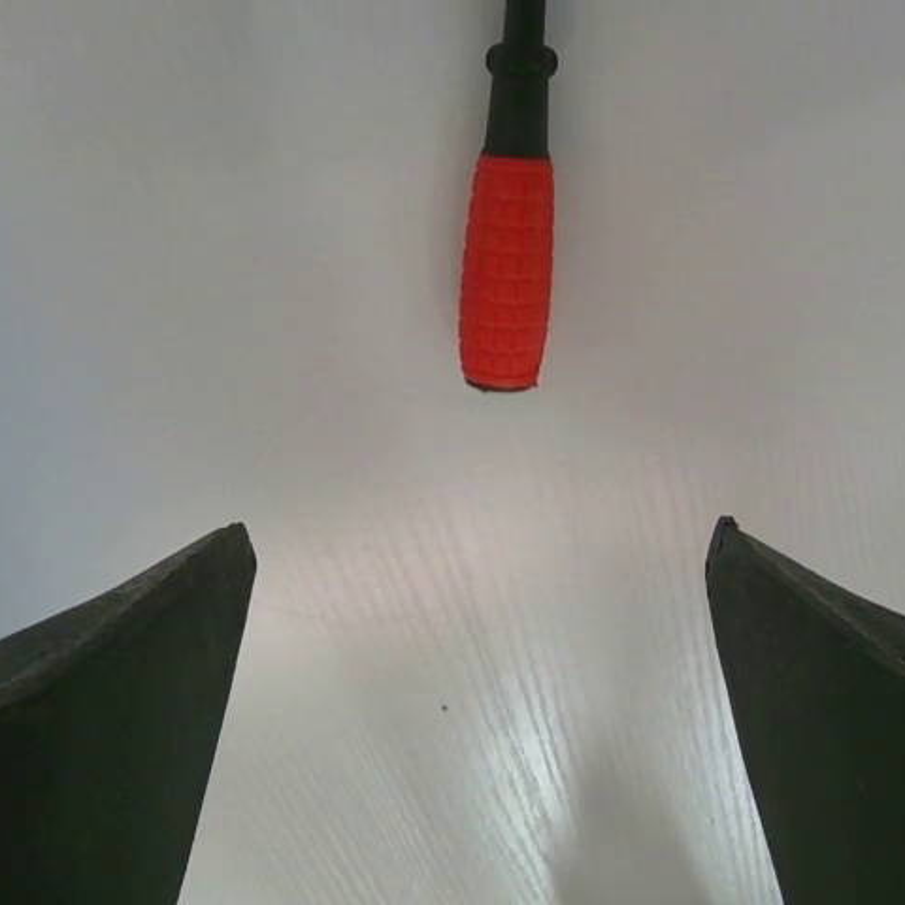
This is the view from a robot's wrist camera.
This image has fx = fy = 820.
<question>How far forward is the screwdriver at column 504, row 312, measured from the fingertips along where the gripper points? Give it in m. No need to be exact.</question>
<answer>0.07 meters</answer>
